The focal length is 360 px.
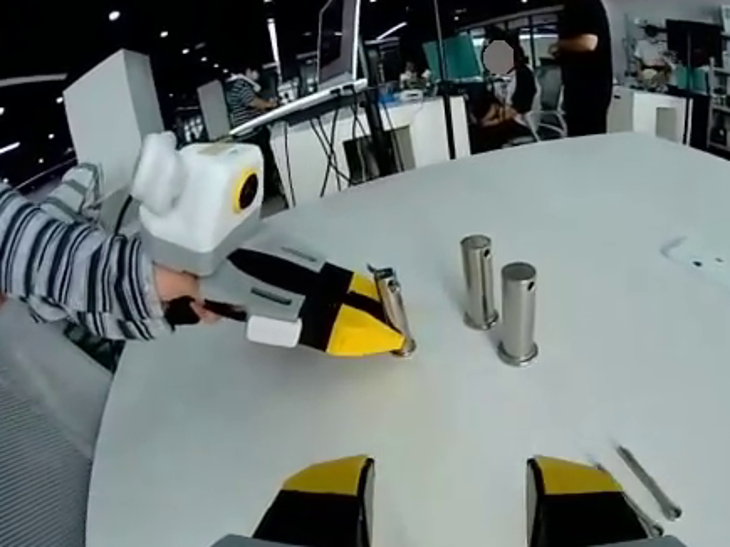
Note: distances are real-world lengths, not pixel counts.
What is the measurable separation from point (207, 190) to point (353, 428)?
0.517ft

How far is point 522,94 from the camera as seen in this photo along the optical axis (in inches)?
83.69

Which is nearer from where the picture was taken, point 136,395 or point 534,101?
point 136,395

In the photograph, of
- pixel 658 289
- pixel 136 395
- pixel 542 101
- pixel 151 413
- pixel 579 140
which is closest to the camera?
pixel 658 289

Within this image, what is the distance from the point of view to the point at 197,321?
242mm

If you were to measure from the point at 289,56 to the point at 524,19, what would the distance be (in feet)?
10.403

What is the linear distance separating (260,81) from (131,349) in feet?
15.170

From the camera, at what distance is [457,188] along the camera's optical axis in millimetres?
498

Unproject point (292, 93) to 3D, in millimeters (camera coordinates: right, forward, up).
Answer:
(-1012, 4102, 2310)

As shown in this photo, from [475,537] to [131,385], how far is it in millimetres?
331

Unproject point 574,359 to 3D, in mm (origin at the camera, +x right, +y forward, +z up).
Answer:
(132, 193, -54)

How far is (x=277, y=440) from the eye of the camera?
20.2 cm

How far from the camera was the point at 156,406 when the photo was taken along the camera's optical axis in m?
0.254

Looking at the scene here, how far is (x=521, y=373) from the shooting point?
198mm

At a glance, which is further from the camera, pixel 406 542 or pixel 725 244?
pixel 725 244

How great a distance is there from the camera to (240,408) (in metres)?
0.233

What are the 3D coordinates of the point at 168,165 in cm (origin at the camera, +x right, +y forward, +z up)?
(-10.9, 16.6, 5.9)

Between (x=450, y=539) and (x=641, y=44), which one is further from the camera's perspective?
(x=641, y=44)

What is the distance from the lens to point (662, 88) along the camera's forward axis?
2.558m

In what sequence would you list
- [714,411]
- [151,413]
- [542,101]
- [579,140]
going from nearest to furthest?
[714,411] → [151,413] → [579,140] → [542,101]

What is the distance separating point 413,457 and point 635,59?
5199mm

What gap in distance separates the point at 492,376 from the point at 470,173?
424 mm

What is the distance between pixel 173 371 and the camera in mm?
289
